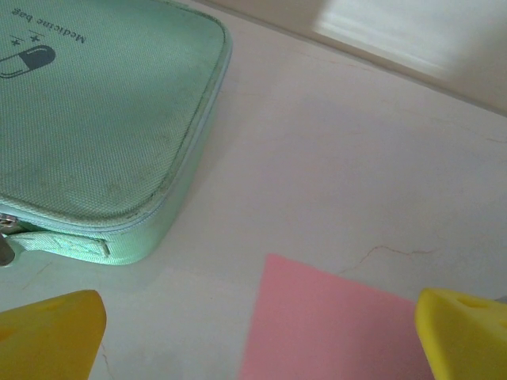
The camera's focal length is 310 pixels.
To face the pink paper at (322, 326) head-on, the hand should translate 56 mm to the right and 146 mm down.
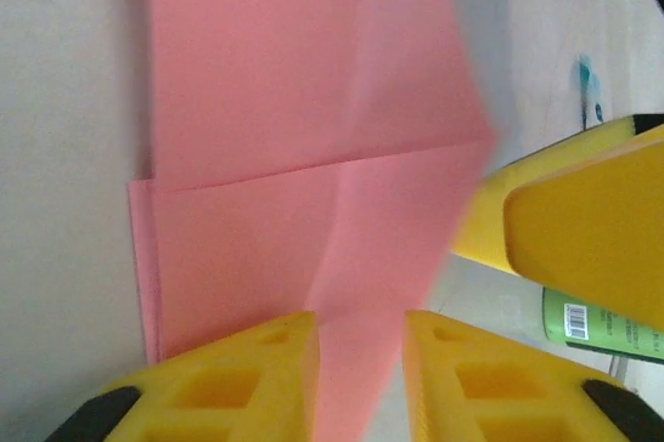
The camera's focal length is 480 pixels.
To face the paper at (321, 134) head-on, the hand should translate 9 mm to the left and 27 mm up.
